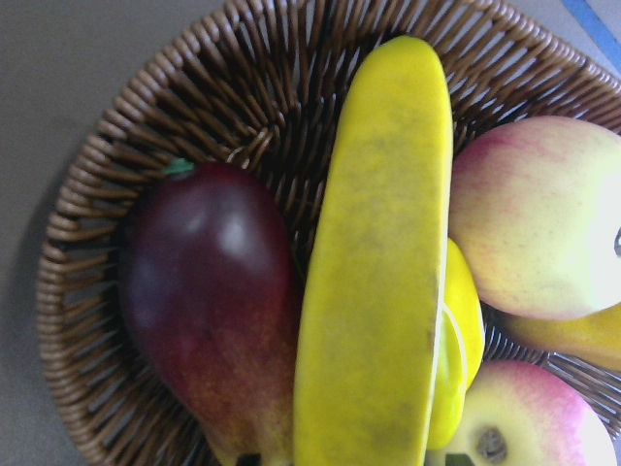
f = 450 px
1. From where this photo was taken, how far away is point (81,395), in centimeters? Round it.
About 14 centimeters.
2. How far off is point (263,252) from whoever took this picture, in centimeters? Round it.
About 13 centimeters.
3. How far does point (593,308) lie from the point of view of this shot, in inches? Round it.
About 7 inches.
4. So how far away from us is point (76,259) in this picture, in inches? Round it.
About 5 inches.
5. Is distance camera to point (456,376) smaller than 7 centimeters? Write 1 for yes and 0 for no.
0
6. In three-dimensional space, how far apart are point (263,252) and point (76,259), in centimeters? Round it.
About 6 centimeters.
